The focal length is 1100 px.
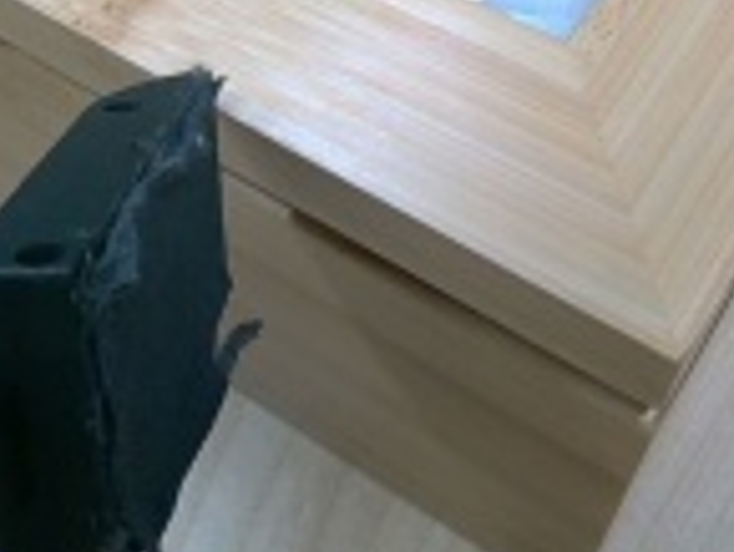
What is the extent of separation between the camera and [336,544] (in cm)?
17.1

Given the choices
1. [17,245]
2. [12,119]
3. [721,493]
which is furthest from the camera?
[721,493]

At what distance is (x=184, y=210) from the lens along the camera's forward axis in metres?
0.090

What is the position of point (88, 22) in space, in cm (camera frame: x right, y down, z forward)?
(-2.9, -2.6, 11.4)

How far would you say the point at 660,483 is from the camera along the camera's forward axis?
17.1 centimetres

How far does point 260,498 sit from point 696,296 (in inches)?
3.81

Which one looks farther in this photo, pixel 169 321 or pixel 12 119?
pixel 12 119

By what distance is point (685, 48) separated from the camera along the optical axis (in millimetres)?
107

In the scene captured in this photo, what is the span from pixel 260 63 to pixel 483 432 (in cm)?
5.2

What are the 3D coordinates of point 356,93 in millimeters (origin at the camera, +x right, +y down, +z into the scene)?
(-1, -18, 110)

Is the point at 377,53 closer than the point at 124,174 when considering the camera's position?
No

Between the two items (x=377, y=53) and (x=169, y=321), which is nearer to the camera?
(x=169, y=321)

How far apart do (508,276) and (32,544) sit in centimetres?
4.5

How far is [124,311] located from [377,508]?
0.101m

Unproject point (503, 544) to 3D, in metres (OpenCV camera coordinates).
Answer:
(0.020, 0.038, 0.159)

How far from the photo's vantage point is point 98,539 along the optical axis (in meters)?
0.081

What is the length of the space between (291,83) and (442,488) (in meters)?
0.072

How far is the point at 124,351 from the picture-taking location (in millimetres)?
80

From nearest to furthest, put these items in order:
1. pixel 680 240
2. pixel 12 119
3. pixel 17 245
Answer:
pixel 17 245 → pixel 680 240 → pixel 12 119

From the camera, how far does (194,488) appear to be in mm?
176

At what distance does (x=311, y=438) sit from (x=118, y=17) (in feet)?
0.279

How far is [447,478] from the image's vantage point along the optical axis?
0.499ft

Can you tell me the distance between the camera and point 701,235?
0.315ft
